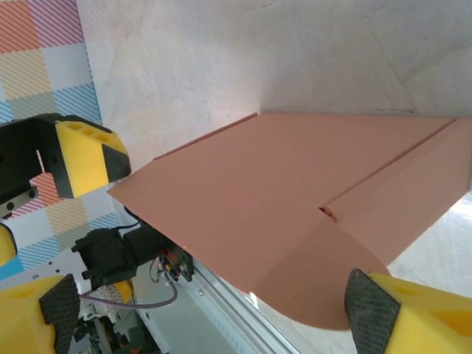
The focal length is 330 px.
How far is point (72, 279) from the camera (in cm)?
8.9
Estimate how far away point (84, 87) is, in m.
0.73
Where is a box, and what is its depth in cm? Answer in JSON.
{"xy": [304, 190], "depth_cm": 14.2}
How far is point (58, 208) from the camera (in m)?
0.80
